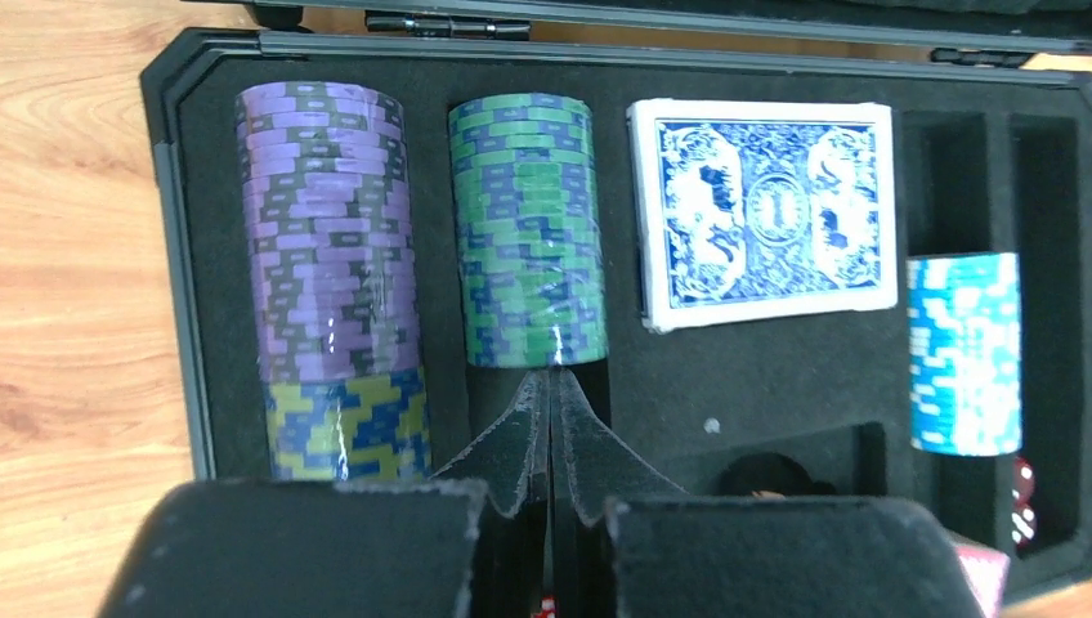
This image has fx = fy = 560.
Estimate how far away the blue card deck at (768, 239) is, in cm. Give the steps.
True size ≈ 6.5 cm
Edge pixels: (758, 103), (775, 317)
Size in pixels = √((775 − 758)² + (317 − 103)²) = 215 px
Distance from the camera = focal length × true size / size in pixels = 560 × 6.5 / 215 = 16.9 cm
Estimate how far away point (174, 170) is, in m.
0.130
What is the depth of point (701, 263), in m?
0.162
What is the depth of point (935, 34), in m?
0.190
